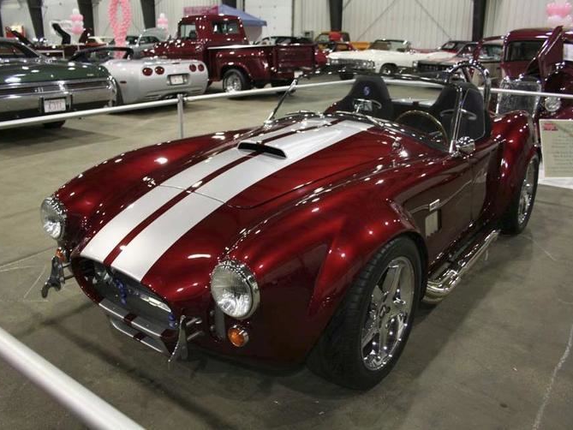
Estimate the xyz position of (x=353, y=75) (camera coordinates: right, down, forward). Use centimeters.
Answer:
(45, -94, 355)

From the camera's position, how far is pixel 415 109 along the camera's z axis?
3.38 m

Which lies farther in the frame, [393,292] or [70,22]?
[70,22]

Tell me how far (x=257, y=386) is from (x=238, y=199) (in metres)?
0.83

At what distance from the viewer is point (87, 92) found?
7.15 m

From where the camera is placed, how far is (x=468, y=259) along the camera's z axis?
9.88ft

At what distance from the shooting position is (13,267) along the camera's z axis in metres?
3.42

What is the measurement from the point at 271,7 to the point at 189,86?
14282mm

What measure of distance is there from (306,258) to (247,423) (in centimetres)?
74

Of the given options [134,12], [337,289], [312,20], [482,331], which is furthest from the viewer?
[134,12]

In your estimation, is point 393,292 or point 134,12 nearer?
point 393,292

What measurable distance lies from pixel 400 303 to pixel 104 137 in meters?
6.20

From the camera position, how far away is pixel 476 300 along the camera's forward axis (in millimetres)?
3081

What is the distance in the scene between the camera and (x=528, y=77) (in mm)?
7015

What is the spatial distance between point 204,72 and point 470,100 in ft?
23.3

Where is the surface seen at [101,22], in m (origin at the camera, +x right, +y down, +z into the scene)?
(-9.74, -10.12, 27.55)

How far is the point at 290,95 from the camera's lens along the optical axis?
12.3 ft

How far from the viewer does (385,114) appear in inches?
132

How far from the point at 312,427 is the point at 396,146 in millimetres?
1529

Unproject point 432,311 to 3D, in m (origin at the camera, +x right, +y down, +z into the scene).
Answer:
(0.82, 0.54, 2.95)

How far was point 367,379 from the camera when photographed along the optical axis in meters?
2.18

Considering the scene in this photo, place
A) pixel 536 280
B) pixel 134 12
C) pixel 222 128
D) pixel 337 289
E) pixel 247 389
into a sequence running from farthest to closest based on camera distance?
pixel 134 12 → pixel 222 128 → pixel 536 280 → pixel 247 389 → pixel 337 289

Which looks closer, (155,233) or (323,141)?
(155,233)
